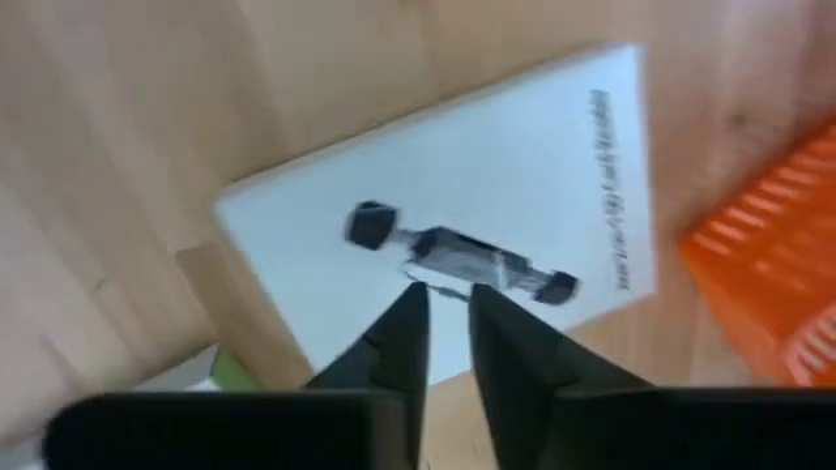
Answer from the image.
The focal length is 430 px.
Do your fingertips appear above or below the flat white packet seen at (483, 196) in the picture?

below

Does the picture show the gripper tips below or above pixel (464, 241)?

below

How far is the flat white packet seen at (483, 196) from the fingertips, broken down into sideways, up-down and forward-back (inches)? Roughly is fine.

right by 0, up by 1, forward by 1

